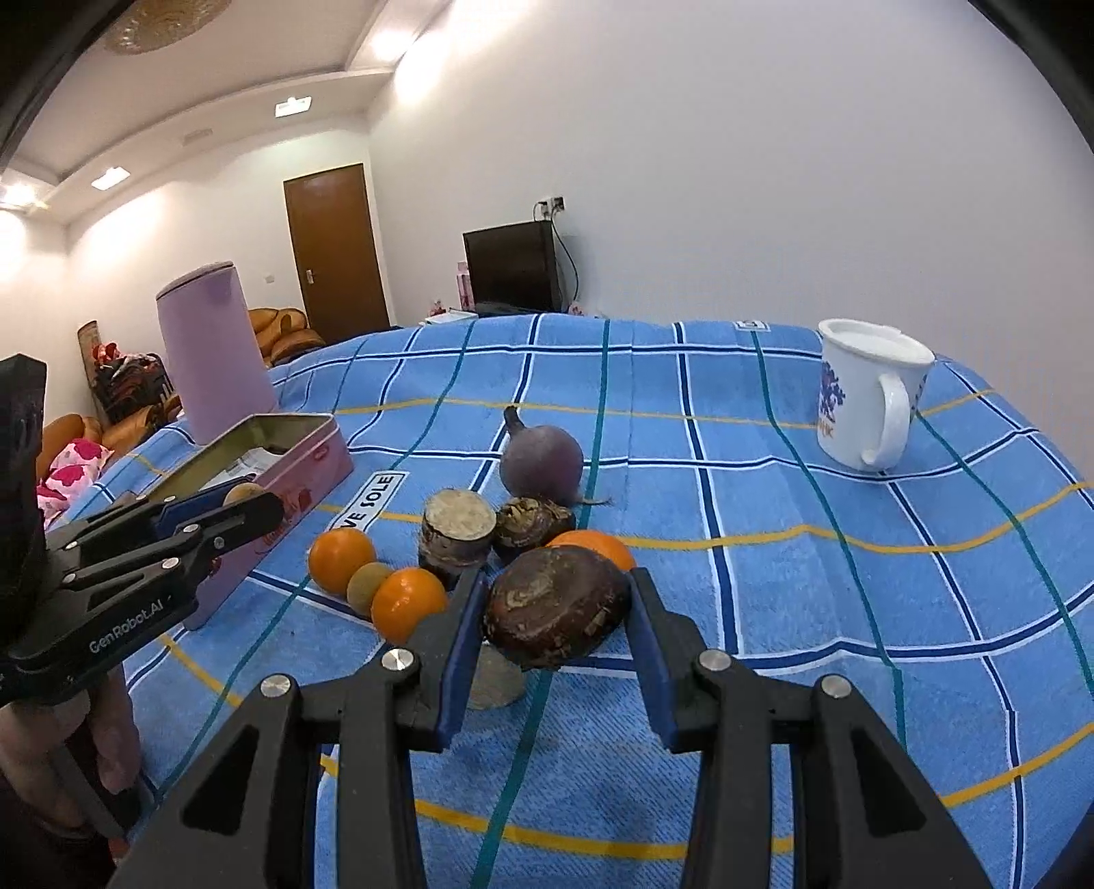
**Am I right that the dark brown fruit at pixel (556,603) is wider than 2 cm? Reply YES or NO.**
YES.

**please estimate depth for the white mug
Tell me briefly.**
Roughly 21.2 cm.

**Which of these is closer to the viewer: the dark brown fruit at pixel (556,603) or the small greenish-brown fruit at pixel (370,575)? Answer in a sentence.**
The closer one is the dark brown fruit.

